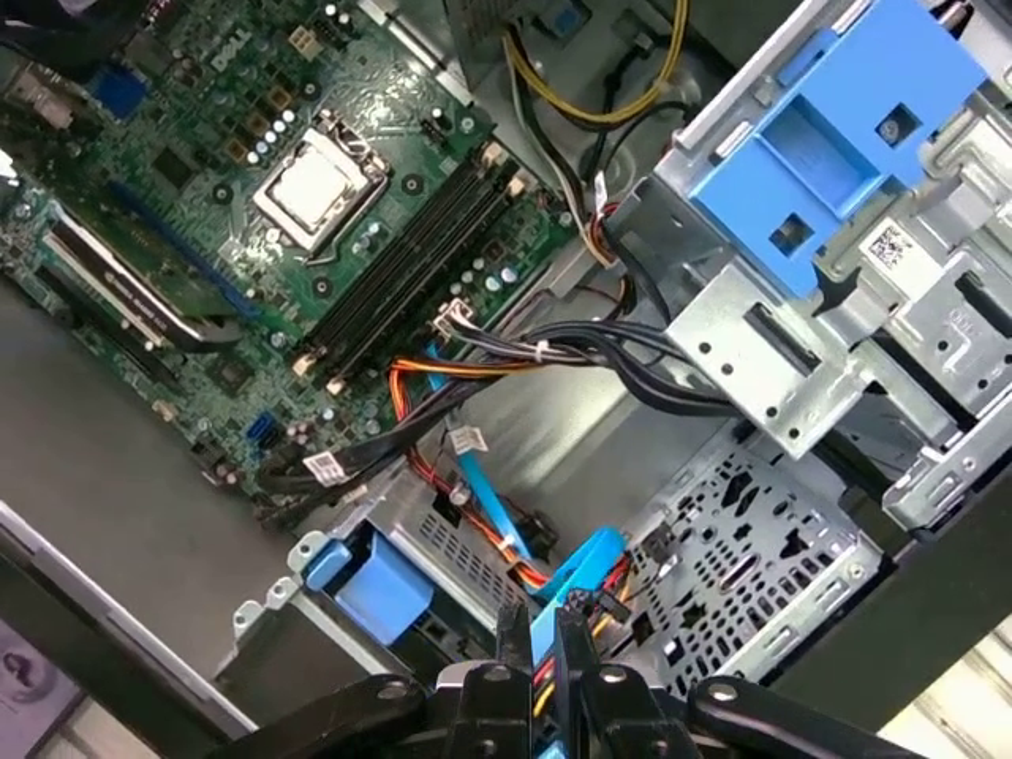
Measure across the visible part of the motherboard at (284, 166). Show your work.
Actual span: about 24.4 cm
Edge pixels: (97, 356), (405, 46)
Span in pixels = sqrt((405 - 97)^2 + (356 - 46)^2) = 437 px
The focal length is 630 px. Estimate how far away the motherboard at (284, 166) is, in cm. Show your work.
Depth = focal length * actual span / span in pixels = 630 * 24.4 / 437 = 35.2 cm
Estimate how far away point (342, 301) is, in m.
0.338
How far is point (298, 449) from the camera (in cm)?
34.6
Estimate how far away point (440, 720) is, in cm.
10.6
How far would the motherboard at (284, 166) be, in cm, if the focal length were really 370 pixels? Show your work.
Depth = focal length * actual span / span in pixels = 370 * 24.4 / 437 = 20.7 cm
